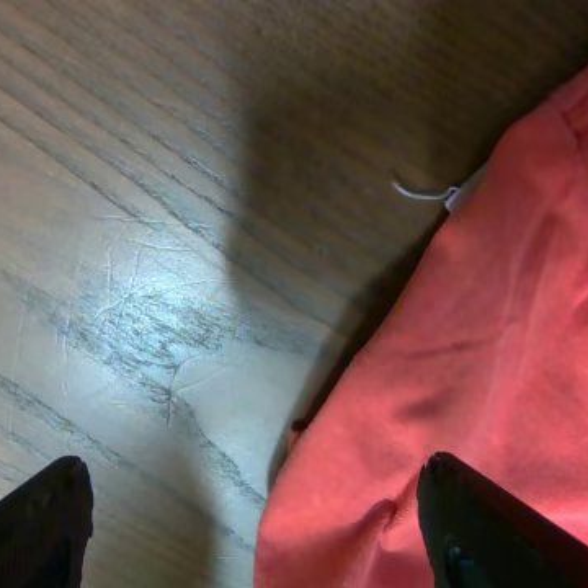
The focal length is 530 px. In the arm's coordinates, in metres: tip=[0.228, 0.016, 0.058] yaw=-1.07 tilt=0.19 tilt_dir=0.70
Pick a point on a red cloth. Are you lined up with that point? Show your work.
Red cloth: pixel (565, 361)
Where the gripper would land: (260, 342)
Offset right in the image ≈ 0.089 m
Offset up in the image ≈ -0.001 m
Image right, in the arm's axes = (cos(yaw), sin(yaw)) = (cos(-1.07), sin(-1.07)) = (0.480, -0.877)
Image up, in the arm's axes = (-sin(yaw), cos(yaw)) = (0.877, 0.480)
Move = offset right × image right + offset up × image up = 0.089 × (0.480, -0.877) + (-0.001) × (0.877, 0.480) = (0.042, -0.079) m
Goal = tip + move = (0.228, 0.016) + (0.042, -0.079) = (0.270, -0.063) m
Distance to move = √(0.042² + (-0.079)²) = 0.089 m
Lined up (within 0.02 m)? 0.089 ≥ 0.02, so no
